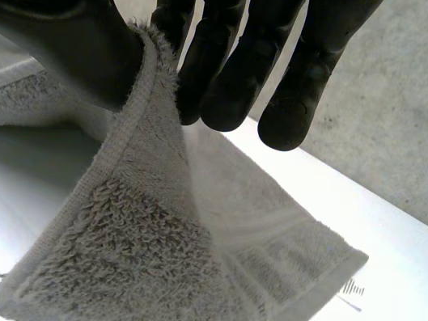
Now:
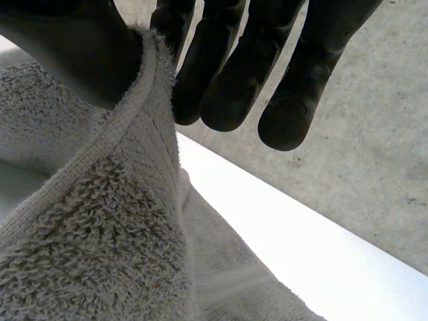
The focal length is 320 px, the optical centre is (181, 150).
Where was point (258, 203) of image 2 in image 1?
[285, 163]
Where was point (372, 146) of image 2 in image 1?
[413, 107]
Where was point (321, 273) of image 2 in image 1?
[349, 234]
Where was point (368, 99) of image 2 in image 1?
[414, 55]
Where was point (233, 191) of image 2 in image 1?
[259, 149]
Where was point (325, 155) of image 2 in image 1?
[360, 116]
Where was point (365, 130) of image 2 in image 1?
[407, 89]
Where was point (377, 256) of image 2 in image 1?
[407, 222]
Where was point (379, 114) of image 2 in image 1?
[424, 72]
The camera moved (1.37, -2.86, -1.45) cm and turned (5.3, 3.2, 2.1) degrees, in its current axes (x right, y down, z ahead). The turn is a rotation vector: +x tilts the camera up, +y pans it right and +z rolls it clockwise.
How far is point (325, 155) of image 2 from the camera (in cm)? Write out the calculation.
Match in image 1: (360, 116)
Lens distortion: small
Corrected for the turn = (360, 116) rotated by (-5.3, -3.2, -2.1) degrees = (335, 140)
Parallax in y = 140 − 155 = -15 px
Pixels from centre = 140 − 150 = -10 px
Depth = (focal length × move down − pixels from centre × move ahead) / parallax = (320 × (-2.86) − (-10) × (-1.45)) / (-15) = (-915.2 − 14.5) / (-15) = -929.7 / (-15) = 62.0 cm
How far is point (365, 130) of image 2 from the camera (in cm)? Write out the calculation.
Match in image 1: (407, 89)
Lens distortion: small
Corrected for the turn = (407, 89) rotated by (-5.3, -3.2, -2.1) degrees = (377, 113)
Parallax in y = 113 − 130 = -17 px
Pixels from centre = 113 − 150 = -37 px
Depth = (focal length × move down − pixels from centre × move ahead) / parallax = (320 × (-2.86) − (-37) × (-1.45)) / (-17) = (-915.2 − 53.65) / (-17) = -968.85 / (-17) = 57.0 cm
